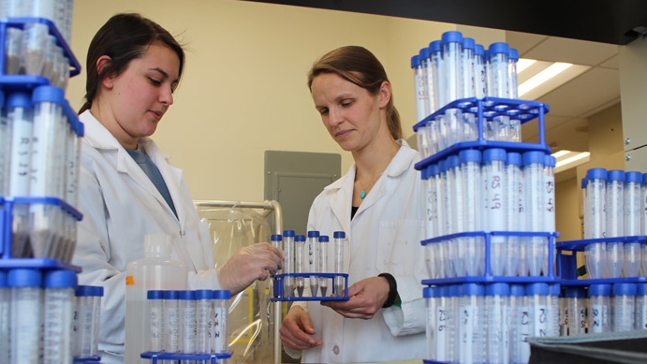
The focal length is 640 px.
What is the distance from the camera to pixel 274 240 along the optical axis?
5.27ft

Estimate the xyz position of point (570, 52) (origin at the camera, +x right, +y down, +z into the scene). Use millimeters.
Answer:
(1619, -846, 4210)

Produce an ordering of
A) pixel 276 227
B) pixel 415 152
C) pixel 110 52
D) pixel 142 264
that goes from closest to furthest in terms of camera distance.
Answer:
pixel 142 264, pixel 110 52, pixel 415 152, pixel 276 227

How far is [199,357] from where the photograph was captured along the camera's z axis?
36.4 inches

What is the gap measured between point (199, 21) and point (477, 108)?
167 inches

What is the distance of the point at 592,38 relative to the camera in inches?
52.7

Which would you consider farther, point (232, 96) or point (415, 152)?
point (232, 96)

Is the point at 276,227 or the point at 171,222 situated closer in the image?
the point at 171,222

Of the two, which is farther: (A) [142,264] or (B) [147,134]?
(B) [147,134]

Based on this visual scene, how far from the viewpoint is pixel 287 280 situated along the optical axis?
1556 mm

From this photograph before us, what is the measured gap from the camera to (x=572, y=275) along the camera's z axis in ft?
3.59

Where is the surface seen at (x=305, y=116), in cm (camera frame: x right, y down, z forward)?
(-13, -48, 472)

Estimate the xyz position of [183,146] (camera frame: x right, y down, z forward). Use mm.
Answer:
(-978, -247, 4522)

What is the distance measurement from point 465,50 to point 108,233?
107 cm

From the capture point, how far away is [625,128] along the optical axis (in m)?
1.44

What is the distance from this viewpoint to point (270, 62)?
4.78m

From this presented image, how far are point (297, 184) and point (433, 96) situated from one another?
8.48 ft

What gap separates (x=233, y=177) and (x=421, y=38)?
163 cm

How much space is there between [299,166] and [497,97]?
8.76ft

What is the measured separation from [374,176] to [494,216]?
1458 millimetres

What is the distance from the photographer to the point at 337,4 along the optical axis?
1168mm

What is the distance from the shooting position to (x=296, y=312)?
6.61 feet

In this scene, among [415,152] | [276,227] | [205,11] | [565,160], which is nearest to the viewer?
[415,152]
